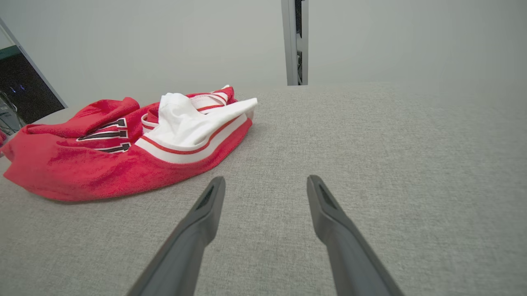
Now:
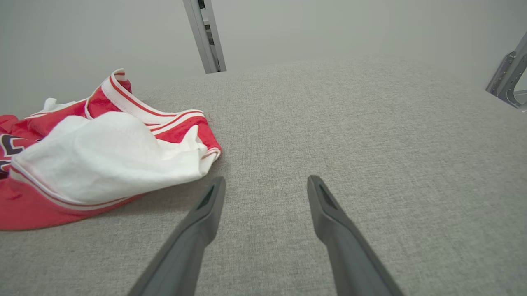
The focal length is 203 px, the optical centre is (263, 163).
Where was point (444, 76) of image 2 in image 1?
out of view
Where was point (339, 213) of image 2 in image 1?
on the gripper
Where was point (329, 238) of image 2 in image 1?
on the gripper
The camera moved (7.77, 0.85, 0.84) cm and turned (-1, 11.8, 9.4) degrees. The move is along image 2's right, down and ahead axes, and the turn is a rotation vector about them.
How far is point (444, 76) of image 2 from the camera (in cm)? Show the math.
In image 1: out of view, so can't triangulate
Depth ≈ 27.5 cm
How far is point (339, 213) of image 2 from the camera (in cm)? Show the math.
In image 1: it moves with the camera, so can't triangulate
Depth ≈ 8.0 cm
